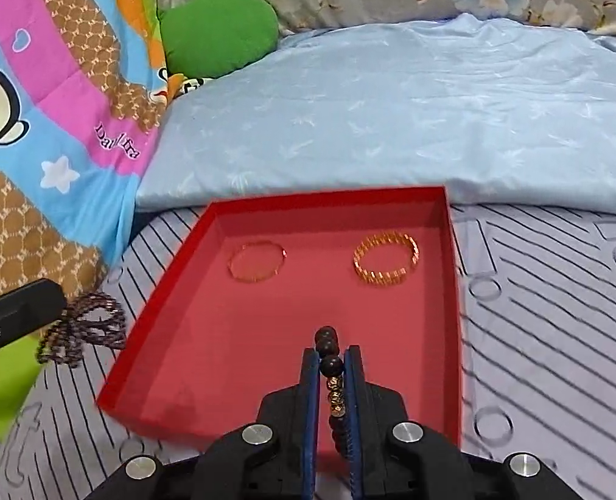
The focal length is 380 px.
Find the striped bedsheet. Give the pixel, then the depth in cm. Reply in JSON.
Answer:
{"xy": [574, 357], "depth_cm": 21.3}

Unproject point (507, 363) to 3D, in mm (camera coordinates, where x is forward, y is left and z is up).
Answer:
(228, -138, -78)

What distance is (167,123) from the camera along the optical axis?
67.9cm

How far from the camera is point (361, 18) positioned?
93.7 centimetres

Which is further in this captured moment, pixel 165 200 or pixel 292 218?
pixel 165 200

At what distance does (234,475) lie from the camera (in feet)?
0.212

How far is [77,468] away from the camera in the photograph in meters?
0.236

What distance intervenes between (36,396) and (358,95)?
60.4 cm

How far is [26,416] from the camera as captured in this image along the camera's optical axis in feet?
0.930

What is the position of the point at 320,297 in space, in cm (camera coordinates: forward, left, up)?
(32.0, -1.1, -4.0)

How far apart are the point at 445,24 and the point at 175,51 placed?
69.9 centimetres

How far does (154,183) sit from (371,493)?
0.508 metres

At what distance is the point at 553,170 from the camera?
0.328m

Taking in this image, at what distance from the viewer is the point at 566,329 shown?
0.758 ft

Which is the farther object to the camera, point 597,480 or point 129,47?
point 129,47

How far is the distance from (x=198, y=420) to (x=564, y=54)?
933 mm

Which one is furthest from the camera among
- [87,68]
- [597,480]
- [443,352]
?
[87,68]

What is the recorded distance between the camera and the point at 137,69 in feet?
2.229

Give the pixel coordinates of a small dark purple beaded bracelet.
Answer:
(83, 326)
